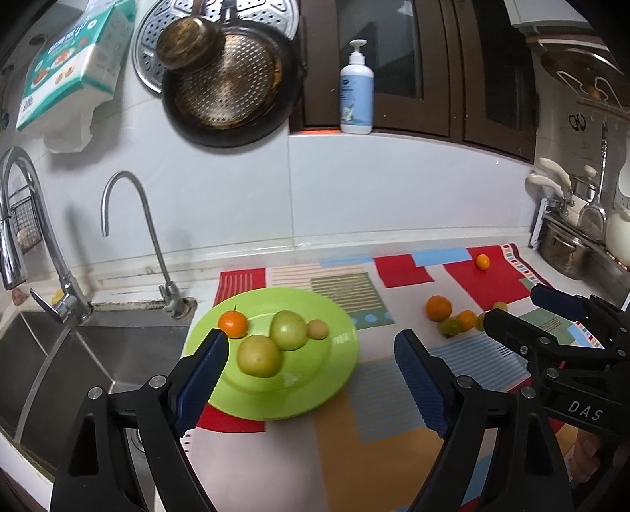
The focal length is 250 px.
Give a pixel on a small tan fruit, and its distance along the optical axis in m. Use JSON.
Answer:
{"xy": [316, 329], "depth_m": 0.296}

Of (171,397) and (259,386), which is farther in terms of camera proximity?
(259,386)

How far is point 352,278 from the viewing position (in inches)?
16.90

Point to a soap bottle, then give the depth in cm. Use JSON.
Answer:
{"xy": [355, 91], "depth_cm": 34.6}

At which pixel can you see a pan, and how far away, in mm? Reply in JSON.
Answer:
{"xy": [230, 83], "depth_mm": 271}

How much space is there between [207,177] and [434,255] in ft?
1.553

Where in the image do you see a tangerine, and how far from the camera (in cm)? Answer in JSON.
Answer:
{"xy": [232, 324], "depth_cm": 28.7}

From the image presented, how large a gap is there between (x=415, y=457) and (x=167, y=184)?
52.1 centimetres

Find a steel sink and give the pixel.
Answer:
(75, 355)

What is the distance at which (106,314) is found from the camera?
360mm

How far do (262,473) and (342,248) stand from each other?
0.389 metres

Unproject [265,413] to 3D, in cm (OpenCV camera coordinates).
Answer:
(-4.8, 15.4, 20.1)

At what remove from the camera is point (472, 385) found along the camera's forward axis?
0.065 metres

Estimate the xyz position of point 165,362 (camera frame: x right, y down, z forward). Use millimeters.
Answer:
(-223, 156, 291)

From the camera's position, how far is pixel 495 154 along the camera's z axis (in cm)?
44.3

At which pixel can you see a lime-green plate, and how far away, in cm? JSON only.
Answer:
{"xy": [337, 343], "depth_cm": 28.9}

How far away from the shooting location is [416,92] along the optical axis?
1.351ft

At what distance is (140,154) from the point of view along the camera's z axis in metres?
0.325

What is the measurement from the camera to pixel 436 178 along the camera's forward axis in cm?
43.7

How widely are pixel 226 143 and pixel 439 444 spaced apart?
19.00 inches

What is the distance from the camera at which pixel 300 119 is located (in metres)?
0.413

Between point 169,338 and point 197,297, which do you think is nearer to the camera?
point 169,338

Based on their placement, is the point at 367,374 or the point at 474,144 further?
the point at 474,144
